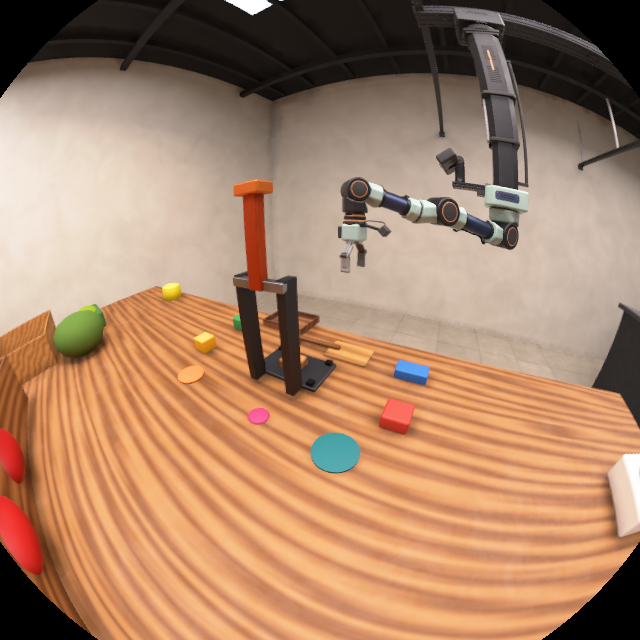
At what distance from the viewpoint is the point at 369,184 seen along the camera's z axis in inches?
21.67

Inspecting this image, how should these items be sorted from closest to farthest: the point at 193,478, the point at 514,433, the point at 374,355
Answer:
the point at 193,478
the point at 514,433
the point at 374,355

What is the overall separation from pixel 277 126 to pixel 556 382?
426.7 cm

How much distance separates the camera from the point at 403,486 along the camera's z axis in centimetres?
30.2

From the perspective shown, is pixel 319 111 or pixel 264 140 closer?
pixel 319 111

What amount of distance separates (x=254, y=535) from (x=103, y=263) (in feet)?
8.119

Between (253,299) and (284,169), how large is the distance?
136.11 inches

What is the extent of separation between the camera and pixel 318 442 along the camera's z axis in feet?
1.293

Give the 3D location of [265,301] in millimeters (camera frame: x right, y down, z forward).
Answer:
(-838, -284, 3535)

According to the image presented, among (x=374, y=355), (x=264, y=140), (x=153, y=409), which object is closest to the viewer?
(x=153, y=409)

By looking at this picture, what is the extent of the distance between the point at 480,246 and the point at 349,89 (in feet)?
9.005

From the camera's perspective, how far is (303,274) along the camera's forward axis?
3635 mm

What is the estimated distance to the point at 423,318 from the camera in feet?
9.624

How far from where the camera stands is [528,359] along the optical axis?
190.1 cm

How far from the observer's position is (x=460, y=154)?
191.2 cm

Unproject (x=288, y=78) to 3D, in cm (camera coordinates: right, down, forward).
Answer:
(-39.6, -303.5, 180.5)

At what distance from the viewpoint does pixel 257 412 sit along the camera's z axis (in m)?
0.460

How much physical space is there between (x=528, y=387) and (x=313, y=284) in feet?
10.856

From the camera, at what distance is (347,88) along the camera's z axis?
209.5 centimetres

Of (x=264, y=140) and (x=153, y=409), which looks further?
(x=264, y=140)

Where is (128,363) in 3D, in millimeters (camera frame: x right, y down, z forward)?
(-641, 146, 593)

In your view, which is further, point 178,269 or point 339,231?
point 178,269

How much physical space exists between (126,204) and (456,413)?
2.797m
